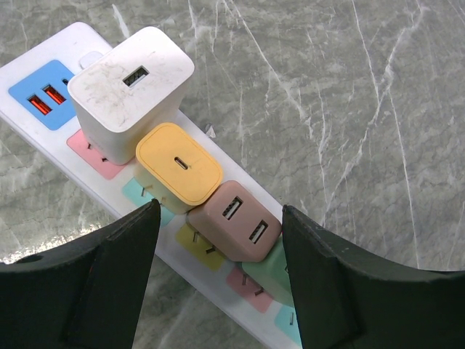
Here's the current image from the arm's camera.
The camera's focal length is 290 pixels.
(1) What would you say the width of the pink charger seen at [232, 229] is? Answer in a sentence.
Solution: For the pink charger seen at [232, 229], the width is 0.040 metres.
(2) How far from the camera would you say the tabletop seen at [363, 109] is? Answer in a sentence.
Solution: The range from the camera to the tabletop seen at [363, 109] is 0.294 metres.
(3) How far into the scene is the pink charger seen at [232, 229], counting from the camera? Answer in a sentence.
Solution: Relative to the camera, the pink charger seen at [232, 229] sits at a depth of 0.139 metres.
